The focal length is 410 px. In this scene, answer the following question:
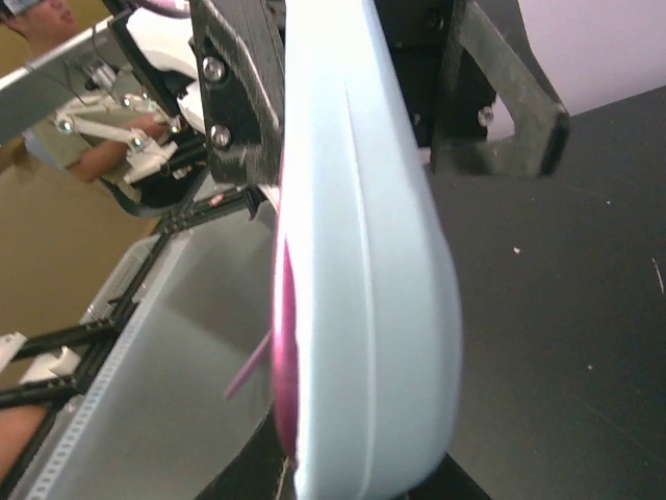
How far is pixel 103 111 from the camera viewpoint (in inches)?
50.52

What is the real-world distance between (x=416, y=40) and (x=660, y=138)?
0.506 metres

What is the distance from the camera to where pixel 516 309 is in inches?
16.13

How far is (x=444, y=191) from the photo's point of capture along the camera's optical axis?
0.604 metres

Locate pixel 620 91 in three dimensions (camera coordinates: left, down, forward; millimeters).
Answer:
(-457, -251, 631)

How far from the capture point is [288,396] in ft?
0.189

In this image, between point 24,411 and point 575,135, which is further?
point 24,411

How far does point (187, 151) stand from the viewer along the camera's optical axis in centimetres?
131.6

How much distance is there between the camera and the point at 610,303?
1.216 feet

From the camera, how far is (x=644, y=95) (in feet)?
1.819

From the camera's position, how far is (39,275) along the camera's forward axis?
8.527 feet

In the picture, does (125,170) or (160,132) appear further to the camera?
(125,170)

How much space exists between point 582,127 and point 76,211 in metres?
3.256

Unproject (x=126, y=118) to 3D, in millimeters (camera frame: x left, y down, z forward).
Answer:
(658, -432, 1314)

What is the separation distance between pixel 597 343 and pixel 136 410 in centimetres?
56.0

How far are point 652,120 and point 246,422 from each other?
624 mm

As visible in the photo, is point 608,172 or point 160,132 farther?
point 160,132
